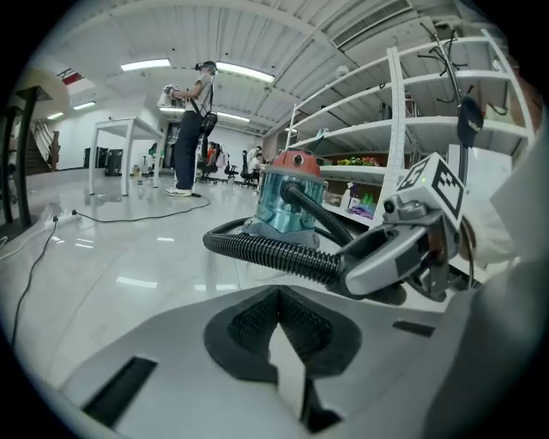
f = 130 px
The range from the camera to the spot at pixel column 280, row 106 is 3.56 meters.
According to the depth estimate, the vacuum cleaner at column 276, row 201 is 0.51 meters from the camera.
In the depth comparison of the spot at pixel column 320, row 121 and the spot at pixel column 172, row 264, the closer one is the spot at pixel column 172, row 264.
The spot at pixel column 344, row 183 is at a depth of 1.89 meters.
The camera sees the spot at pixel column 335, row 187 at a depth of 2.04 meters.
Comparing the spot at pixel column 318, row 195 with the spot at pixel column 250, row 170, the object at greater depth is the spot at pixel column 250, row 170.
